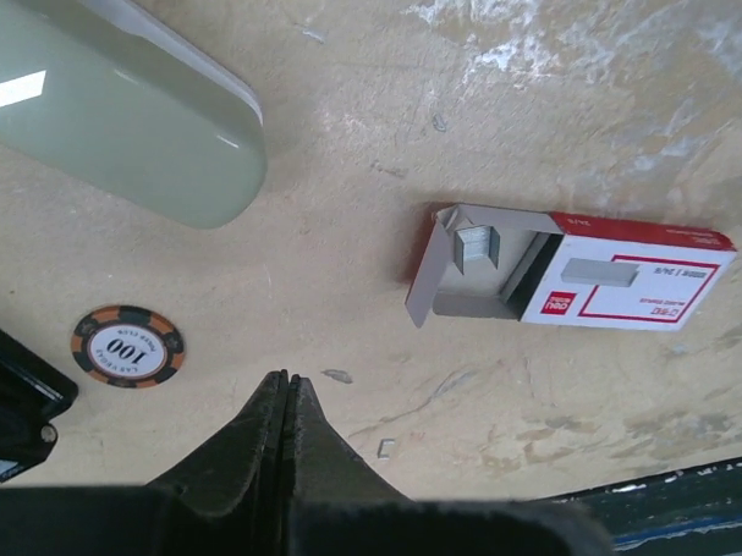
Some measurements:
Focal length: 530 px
the poker chip @ (127, 342) width: 1.6 in
the small box @ (570, 269) to the poker chip @ (127, 342) straight line: 6.1 in
